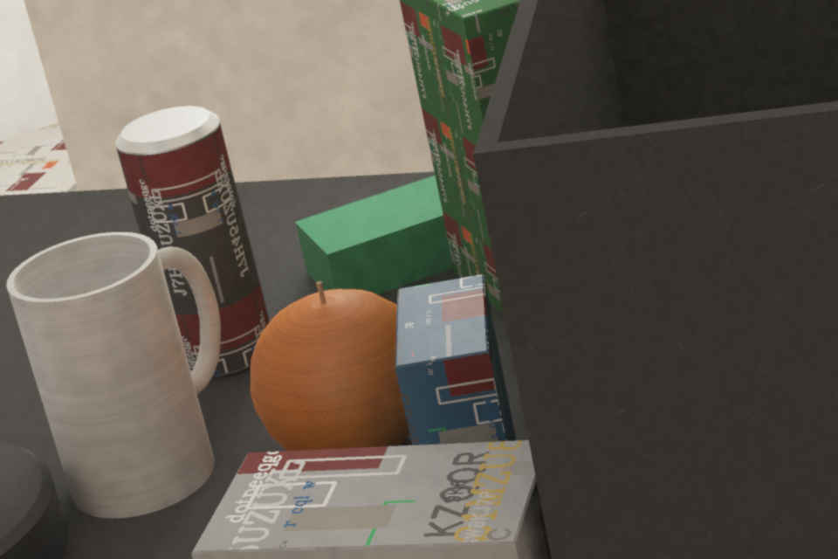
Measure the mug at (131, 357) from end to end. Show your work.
Physical size: about 13.0 cm
Opposite edges: (93, 235), (176, 501)
Size in pixels = sqrt((176 - 93)^2 + (501 - 235)^2) = 279 px
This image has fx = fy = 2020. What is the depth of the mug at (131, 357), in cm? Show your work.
Distance from the camera = focal length * physical size / size in pixels = 2020 * 13.0 / 279 = 94.1 cm
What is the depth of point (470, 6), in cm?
96.7
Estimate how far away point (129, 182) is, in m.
1.002
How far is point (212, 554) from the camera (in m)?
0.747
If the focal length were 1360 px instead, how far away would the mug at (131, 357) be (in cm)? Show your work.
Distance from the camera = focal length * physical size / size in pixels = 1360 * 13.0 / 279 = 63.4 cm
